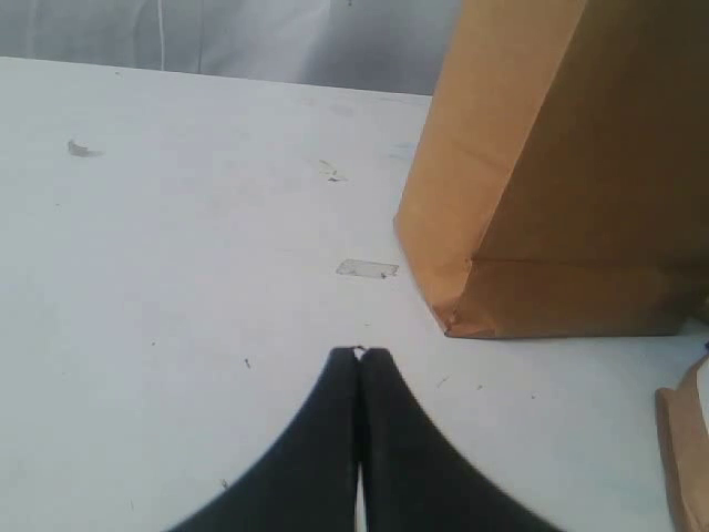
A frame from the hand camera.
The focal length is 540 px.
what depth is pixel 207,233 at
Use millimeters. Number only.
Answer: 421
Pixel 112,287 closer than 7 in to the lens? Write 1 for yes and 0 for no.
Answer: 0
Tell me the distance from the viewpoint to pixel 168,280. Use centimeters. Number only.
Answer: 36.7
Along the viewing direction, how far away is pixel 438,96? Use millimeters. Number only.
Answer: 375
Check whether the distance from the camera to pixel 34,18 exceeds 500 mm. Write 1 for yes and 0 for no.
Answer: 1
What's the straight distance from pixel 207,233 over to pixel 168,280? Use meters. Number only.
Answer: 0.064
